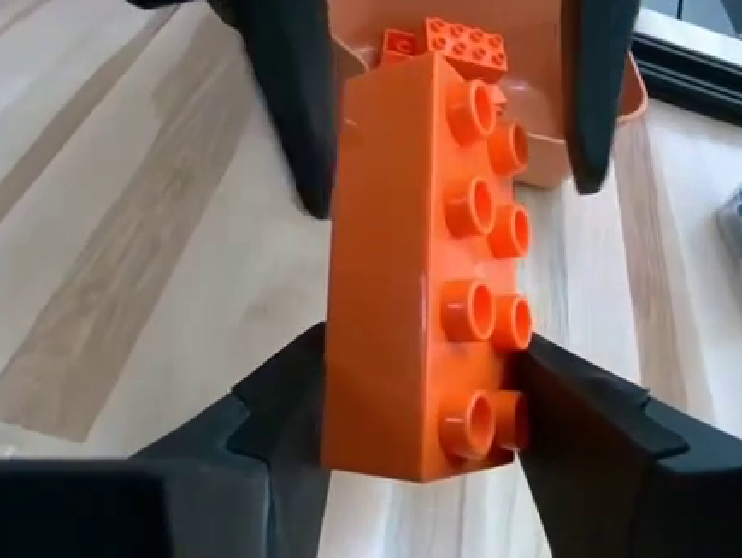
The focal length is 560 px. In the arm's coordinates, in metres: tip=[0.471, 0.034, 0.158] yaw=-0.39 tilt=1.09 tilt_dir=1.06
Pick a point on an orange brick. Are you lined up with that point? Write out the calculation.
Orange brick: at (424, 276)
Going straight down, the gripper lands at: (430, 351)
Gap right in the picture ≈ -0.009 m
Gap up in the picture ≈ -0.004 m
Picture right, in the arm's axes = (cos(yaw), sin(yaw)) = (cos(-0.39), sin(-0.39)) = (0.925, -0.380)
Picture up, in the arm's axes = (-sin(yaw), cos(yaw)) = (0.380, 0.925)
Move = gap right × picture right + gap up × picture up = -0.009 × (0.925, -0.380) + (-0.004) × (0.380, 0.925) = (-0.010, 0.000) m
Target = tip + move = (0.471, 0.034) + (-0.010, 0.000) = (0.461, 0.034) m
Length of the move = √((-0.010)² + 0.000²) = 0.010 m
Lined up (within 0.02 m)? 0.010 < 0.02, so yes
